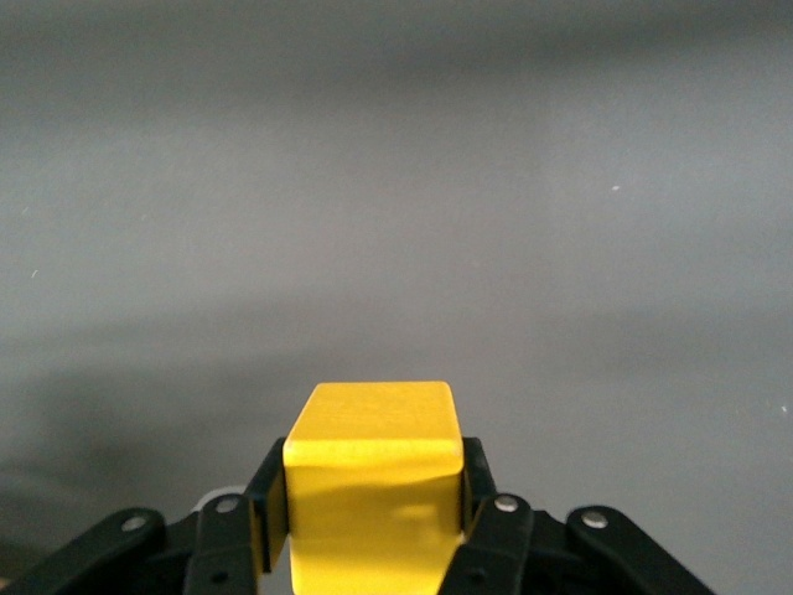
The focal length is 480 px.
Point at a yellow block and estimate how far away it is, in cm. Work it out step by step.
Position in the image: (373, 449)
Endpoints: (288, 488), (460, 488)
Span in the image = 460 - 288 = 172 px
Real span ~ 4.6 cm
Depth = focal length * real span / span in the image = 480 * 4.6 / 172 = 12.8 cm
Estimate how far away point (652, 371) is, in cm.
42.0
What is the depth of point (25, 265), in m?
0.425
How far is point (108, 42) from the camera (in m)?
0.379
